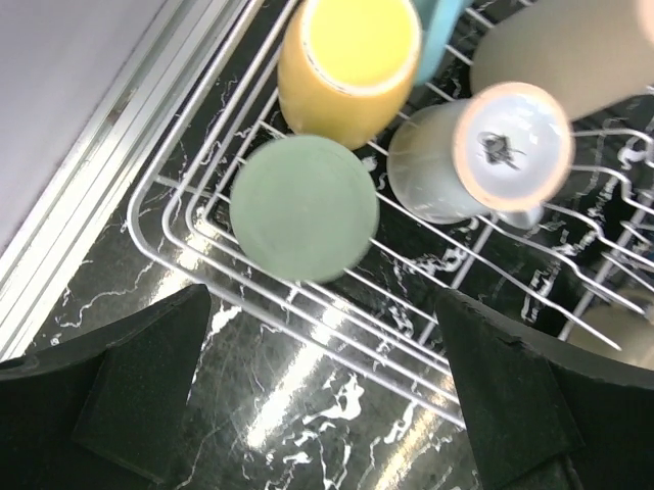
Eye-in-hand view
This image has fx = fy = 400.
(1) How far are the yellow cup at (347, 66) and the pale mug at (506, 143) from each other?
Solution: Roughly 9.5 cm
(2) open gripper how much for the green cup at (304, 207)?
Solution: Roughly 6.1 cm
